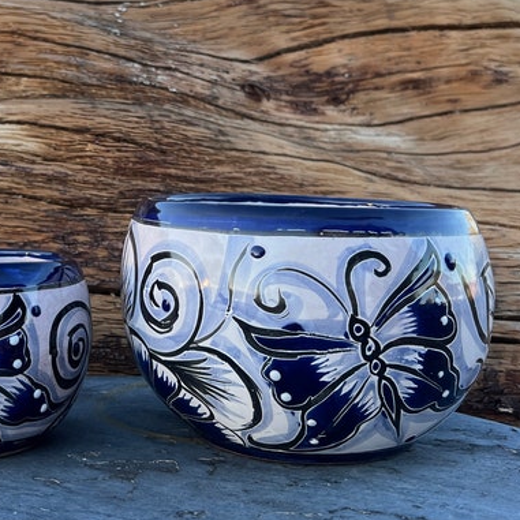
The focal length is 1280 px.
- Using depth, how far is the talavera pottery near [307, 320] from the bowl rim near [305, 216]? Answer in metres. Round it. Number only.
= 0.06
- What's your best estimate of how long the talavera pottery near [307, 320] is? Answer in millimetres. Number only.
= 198
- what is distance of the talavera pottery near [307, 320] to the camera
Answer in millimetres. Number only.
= 676
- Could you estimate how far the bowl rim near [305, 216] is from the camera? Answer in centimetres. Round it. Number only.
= 69
